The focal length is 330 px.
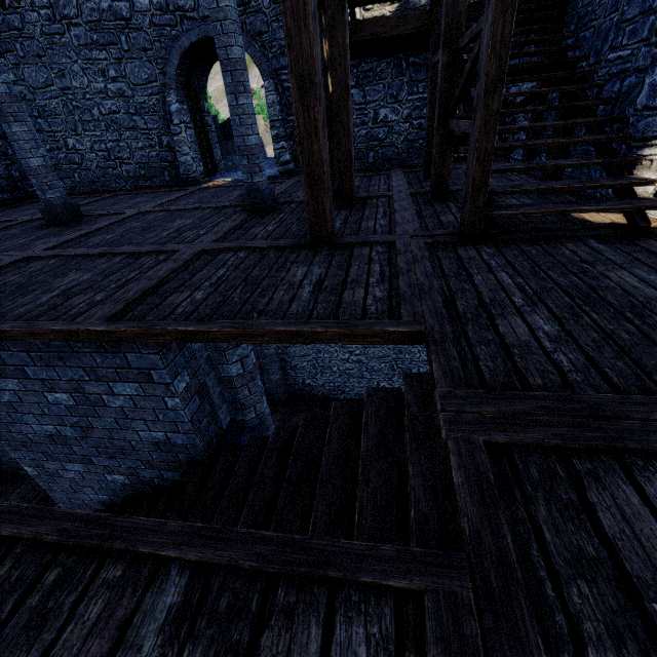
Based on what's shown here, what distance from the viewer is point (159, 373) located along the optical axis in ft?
10.6

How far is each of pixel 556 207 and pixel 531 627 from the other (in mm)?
4050

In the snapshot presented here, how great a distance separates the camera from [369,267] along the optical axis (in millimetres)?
3629

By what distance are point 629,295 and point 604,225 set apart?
74.4 inches

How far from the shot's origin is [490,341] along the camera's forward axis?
2.29 meters

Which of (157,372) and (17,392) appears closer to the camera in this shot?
(157,372)

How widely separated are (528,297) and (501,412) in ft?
4.81

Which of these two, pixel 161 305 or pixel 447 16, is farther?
pixel 447 16

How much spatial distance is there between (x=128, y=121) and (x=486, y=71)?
11744 millimetres

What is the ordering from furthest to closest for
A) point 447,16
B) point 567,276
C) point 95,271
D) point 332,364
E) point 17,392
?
point 332,364 → point 447,16 → point 95,271 → point 17,392 → point 567,276

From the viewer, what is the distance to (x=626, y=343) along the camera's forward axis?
7.01 ft

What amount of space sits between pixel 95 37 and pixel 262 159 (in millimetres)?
8326

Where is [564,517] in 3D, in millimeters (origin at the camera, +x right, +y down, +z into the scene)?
(922, 742, 1286)

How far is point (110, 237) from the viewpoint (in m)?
5.86

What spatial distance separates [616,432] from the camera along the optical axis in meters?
1.55

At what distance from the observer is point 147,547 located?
51.3 inches

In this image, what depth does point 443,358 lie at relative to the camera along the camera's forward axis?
83.4 inches

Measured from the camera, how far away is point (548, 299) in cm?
269

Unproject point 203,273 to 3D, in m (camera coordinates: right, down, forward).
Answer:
(-1.48, -0.65, 3.91)

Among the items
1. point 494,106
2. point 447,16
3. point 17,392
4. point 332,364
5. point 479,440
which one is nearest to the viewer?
point 479,440

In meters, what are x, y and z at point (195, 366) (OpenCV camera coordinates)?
(-1.50, 0.43, 3.71)

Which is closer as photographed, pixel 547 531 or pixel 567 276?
pixel 547 531

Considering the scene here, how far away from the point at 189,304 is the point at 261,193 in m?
3.83
